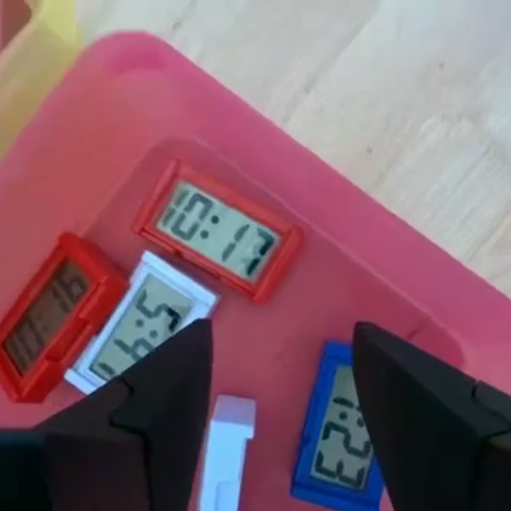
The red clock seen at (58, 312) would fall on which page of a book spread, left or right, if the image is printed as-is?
Left.
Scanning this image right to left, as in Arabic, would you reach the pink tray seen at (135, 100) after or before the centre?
After.
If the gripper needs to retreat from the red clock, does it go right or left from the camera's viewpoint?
Right.
